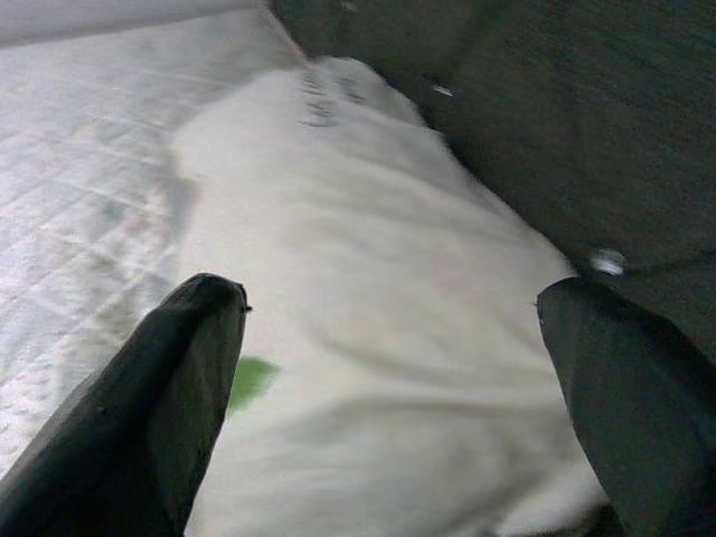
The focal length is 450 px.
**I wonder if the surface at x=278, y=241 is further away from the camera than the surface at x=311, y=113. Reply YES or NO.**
NO.

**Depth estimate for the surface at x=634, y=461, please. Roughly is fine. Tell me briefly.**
Depth: 73 millimeters.

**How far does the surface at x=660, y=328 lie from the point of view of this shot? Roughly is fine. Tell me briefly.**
It's roughly 74 millimeters from the lens.

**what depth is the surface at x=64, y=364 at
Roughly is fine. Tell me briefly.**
It's about 480 millimeters away.

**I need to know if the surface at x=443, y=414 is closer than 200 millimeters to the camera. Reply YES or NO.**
NO.

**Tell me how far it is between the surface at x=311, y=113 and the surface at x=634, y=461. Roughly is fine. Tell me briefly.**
Straight line: 456 millimeters.

